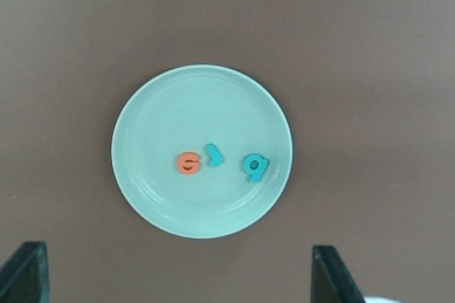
Q1. How far is the green plate at pixel column 212, row 112 from where the picture was taken? Round it. Answer in a sentence.
A1. The distance from the camera to the green plate at pixel column 212, row 112 is 51 cm.

Q2. how wide the green plate at pixel column 212, row 112 is? Round it. Answer in a sentence.
A2. Side to side, the width of the green plate at pixel column 212, row 112 is about 20 cm.

